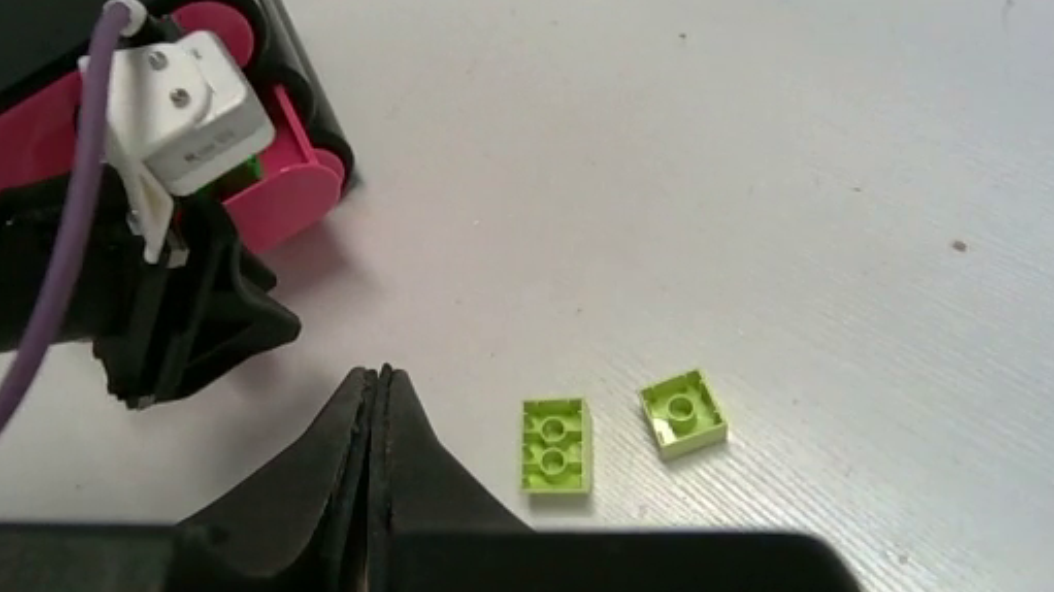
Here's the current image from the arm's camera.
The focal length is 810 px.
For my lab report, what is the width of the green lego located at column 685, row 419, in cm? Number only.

3.2

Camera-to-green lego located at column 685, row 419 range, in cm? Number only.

37.4

